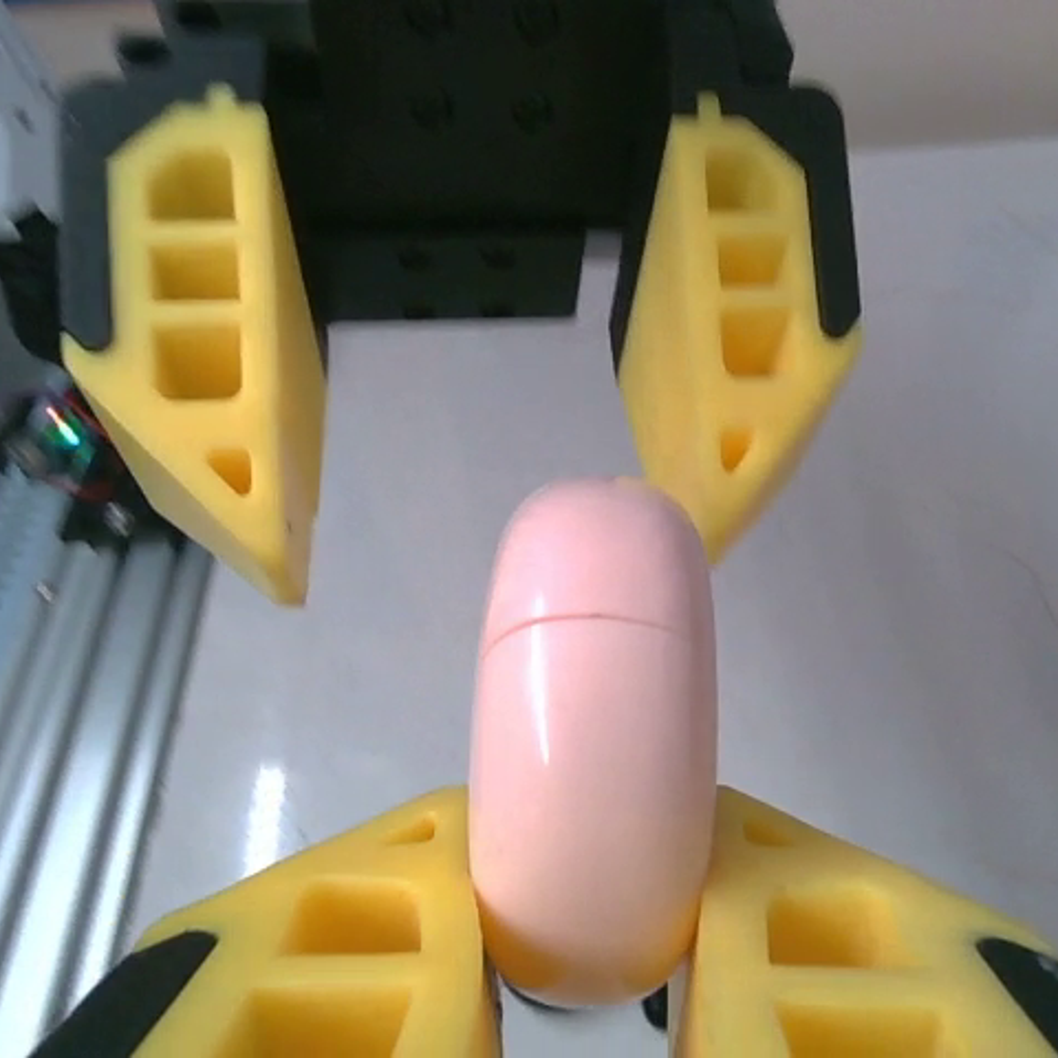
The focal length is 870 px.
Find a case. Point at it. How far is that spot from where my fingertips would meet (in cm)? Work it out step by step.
Where the fingertips would meet: pixel (591, 839), depth ≈ 9.4 cm
Case: pixel (596, 708), depth ≈ 6.4 cm
Ahead = object depth − fingertip depth = 6.4 − 9.4 = -3.0 cm
Right of the fingertips ≈ 0.0 cm
Down from the fingertips ≈ -2.1 cm
Total distance = √(ahead² + right² + down²) = √((-3.0)² + 0.0² + (-2.1)²) = 3.7 cm
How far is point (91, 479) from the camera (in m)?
0.480
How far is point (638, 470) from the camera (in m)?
0.478
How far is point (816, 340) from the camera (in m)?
0.119
